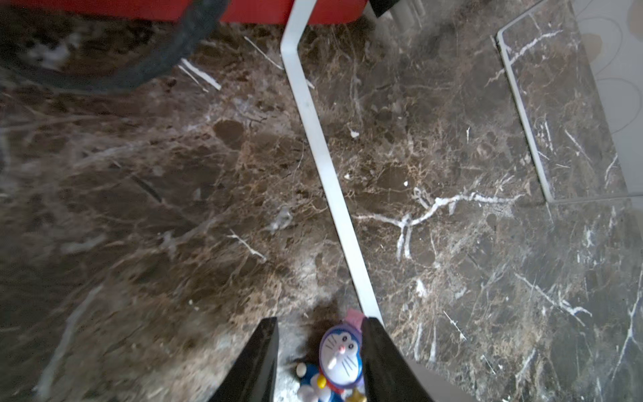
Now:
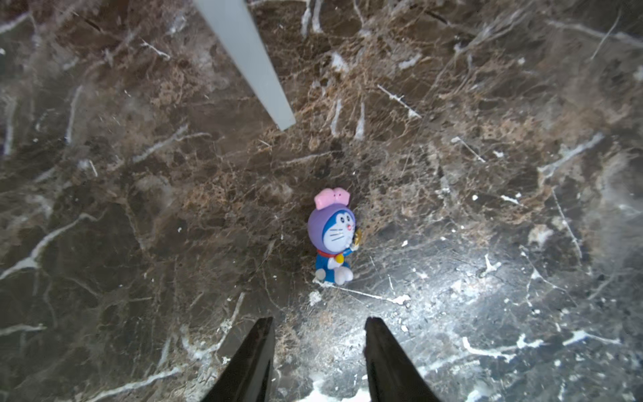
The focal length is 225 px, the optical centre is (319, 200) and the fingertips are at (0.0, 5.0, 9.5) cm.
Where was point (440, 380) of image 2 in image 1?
out of view
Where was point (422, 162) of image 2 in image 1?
[467, 378]
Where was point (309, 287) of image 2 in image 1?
out of view
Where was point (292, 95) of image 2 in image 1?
[387, 318]
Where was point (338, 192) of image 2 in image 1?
out of view
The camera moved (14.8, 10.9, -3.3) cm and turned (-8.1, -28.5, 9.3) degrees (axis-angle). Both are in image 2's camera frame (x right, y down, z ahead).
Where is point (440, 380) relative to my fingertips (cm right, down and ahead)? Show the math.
Same point in image 1: out of view, so can't triangulate
Estimated depth ≈ 14.3 cm
Right of the camera ≈ 7.7 cm
Down from the camera ≈ 10.7 cm
Offset = (right, down, depth) − fingertips = (7.7, 10.7, 14.3) − (0.0, 5.0, 9.5) = (7.7, 5.7, 4.8) cm
Between the fingers? no
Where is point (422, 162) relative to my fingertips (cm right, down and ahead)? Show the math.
Same point in image 1: (467, 378)
Lens distortion: small
With the camera's turn undone = (467, 378) rotated by (8.1, 28.5, -9.3) degrees = (744, 387)
Parallax in x = 744 − 422 = 322 px
Pixels from centre = 744 − 319 = 425 px
Depth = (focal length × move right − pixels from centre × move ahead) ÷ parallax = (225 × 14.8 − 425 × (-3.3)) ÷ 322 = (3330 − (-1402.5)) ÷ 322 = 4732.5 ÷ 322 = 14.7 cm
Right of the camera = (x − centre x) × depth ÷ focal length = (422 − 319) × 14.7 ÷ 225 = 6.7 cm
Down from the camera = (y − centre y) × depth ÷ focal length = (162 − 200) × 14.7 ÷ 225 = -2.5 cm
Offset = (right, down, depth) − fingertips = (6.7, -2.5, 14.7) − (0.0, 5.0, 9.5) = (6.7, -7.5, 5.2) cm
Between the fingers? no
